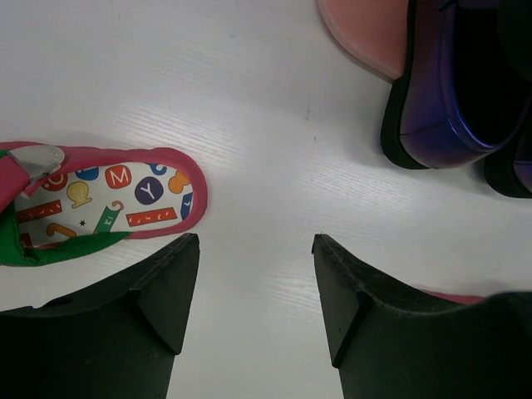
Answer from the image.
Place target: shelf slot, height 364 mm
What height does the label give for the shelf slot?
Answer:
364 mm
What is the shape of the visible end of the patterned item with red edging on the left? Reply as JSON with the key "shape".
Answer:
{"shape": "rounded"}
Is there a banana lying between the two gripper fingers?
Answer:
No, there is no banana between the fingers.
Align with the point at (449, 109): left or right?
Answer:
right
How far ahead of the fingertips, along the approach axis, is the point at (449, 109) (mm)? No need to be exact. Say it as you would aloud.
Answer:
one hundred twenty-nine millimetres
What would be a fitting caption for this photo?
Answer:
A robot gripper hovers over a pale surface with colourful items around its edges.
